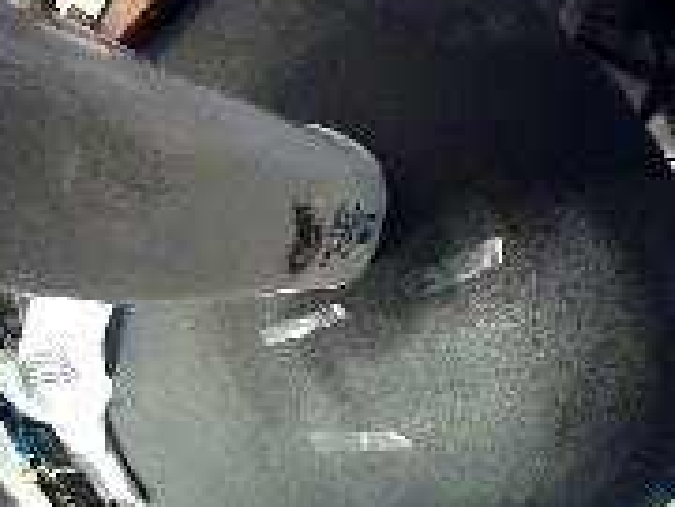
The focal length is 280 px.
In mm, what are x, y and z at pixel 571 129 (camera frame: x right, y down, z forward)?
(96, -41, 84)

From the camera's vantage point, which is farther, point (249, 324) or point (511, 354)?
point (249, 324)

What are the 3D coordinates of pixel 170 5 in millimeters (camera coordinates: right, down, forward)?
(-199, -252, 201)

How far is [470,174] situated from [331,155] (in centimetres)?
5.8

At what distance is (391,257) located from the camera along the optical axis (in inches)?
4.72

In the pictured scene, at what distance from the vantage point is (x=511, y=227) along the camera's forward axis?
0.327 ft

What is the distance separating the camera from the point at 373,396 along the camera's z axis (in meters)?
0.128

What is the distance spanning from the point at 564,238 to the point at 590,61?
0.080 metres

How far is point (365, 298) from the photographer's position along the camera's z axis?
126mm

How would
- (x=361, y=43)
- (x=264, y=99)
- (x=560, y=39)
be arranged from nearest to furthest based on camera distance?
(x=560, y=39)
(x=361, y=43)
(x=264, y=99)

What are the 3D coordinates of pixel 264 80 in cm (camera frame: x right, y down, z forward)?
(-4.7, -10.1, 14.6)

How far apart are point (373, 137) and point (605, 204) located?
0.105m

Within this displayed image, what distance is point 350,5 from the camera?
119mm

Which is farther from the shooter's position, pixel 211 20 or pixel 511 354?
pixel 211 20

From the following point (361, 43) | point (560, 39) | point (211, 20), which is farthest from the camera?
point (211, 20)

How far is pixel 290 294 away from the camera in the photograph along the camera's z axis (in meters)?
0.141

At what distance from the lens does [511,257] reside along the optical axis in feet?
0.331

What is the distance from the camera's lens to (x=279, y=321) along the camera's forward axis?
145 millimetres

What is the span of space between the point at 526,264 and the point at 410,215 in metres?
0.051

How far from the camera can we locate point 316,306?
13.6 cm

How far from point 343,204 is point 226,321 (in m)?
0.108

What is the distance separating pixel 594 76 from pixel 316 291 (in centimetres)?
15.9

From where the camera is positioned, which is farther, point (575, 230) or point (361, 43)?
point (361, 43)
